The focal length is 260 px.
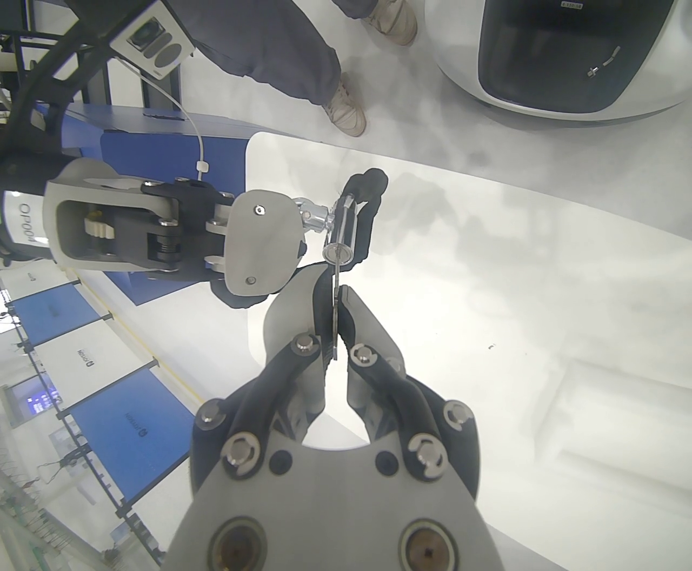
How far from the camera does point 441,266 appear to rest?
0.367 metres

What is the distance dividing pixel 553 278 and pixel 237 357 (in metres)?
2.305

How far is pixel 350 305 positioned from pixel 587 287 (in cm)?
32.7

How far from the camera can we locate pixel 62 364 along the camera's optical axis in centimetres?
315.8

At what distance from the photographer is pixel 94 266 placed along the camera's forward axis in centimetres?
11.9

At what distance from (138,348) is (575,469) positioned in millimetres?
4689

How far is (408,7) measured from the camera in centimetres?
69.1

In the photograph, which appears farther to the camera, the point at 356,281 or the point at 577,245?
the point at 356,281

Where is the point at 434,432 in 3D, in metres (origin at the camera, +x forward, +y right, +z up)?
(0.066, 0.026, -0.038)

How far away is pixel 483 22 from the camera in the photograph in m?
0.450

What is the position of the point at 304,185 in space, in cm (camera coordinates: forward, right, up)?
(44.5, -5.4, 17.3)

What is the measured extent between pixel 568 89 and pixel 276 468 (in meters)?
0.789

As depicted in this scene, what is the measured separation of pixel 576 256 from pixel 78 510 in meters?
6.170

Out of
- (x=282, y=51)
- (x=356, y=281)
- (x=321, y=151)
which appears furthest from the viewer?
(x=282, y=51)

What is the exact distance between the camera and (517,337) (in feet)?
1.125

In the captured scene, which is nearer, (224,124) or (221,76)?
(224,124)

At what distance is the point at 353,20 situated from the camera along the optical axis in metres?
0.845

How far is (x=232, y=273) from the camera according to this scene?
5.50 inches

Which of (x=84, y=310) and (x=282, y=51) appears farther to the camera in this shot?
(x=84, y=310)

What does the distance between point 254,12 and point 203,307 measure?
2145 millimetres

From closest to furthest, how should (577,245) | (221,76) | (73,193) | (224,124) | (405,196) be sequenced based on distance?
(73,193) < (577,245) < (405,196) < (224,124) < (221,76)

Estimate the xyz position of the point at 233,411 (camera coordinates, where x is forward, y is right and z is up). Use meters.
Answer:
(0.071, -0.029, -0.035)

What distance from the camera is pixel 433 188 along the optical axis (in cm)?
33.8
